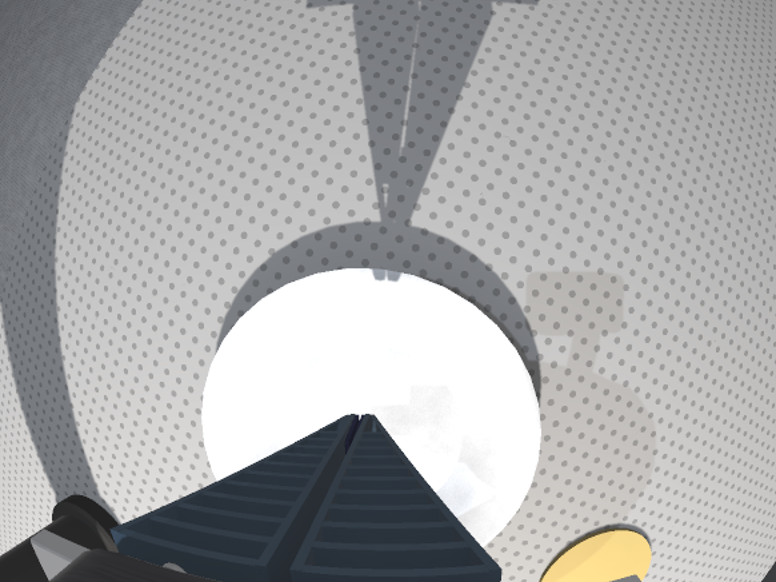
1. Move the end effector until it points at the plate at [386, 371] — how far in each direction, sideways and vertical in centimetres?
0.5 cm to the right, 0.6 cm up.
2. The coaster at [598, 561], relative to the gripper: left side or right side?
Right.
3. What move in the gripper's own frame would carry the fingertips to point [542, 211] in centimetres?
9.8 cm to the right, 9.9 cm up, 8.0 cm forward.
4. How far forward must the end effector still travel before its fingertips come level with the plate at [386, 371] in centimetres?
7.3 cm.
